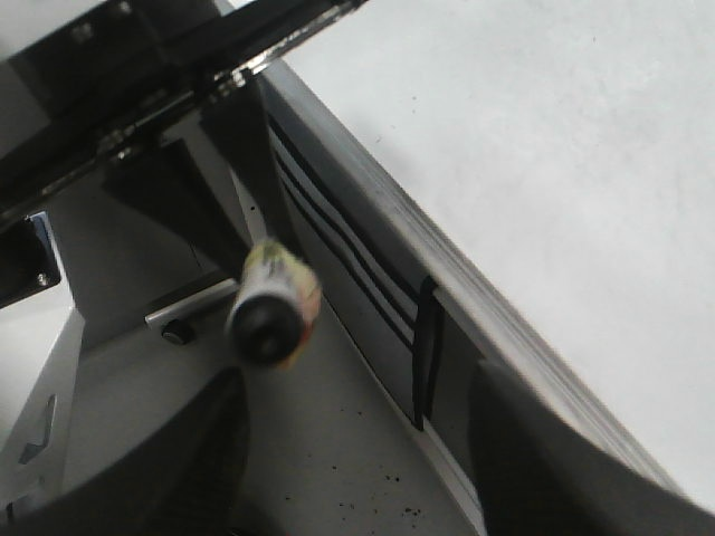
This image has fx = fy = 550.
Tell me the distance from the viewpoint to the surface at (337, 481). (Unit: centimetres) About 106.3 cm.
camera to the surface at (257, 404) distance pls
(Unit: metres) About 1.184 m.
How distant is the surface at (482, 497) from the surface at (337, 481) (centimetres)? About 103.5 cm.
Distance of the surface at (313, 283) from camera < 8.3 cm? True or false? False.
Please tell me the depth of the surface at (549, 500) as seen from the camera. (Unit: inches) About 2.9 in.
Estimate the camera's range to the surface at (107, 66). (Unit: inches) About 6.3 in.
